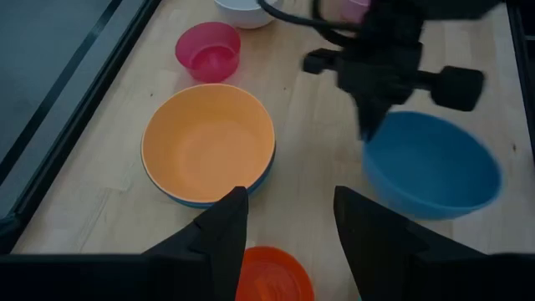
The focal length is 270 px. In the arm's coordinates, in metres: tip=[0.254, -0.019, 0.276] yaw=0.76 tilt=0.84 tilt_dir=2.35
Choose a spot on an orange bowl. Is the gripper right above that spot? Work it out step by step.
Orange bowl: at (209, 137)
Going straight down, the gripper lands at: (283, 267)
Error right in the picture ≈ -0.106 m
Error up in the picture ≈ 0.173 m
Picture right, in the arm's axes = (cos(yaw), sin(yaw)) = (cos(0.76), sin(0.76)) = (0.725, 0.689)
Picture up, in the arm's axes = (-sin(yaw), cos(yaw)) = (-0.689, 0.725)
Move = error right × picture right + error up × picture up = -0.106 × (0.725, 0.689) + 0.173 × (-0.689, 0.725) = (-0.196, 0.052) m
Target = tip + move = (0.254, -0.019) + (-0.196, 0.052) = (0.058, 0.033) m
Distance to move = √((-0.196)² + 0.052²) = 0.203 m
Lined up (within 0.02 m)? 0.203 ≥ 0.02, so no
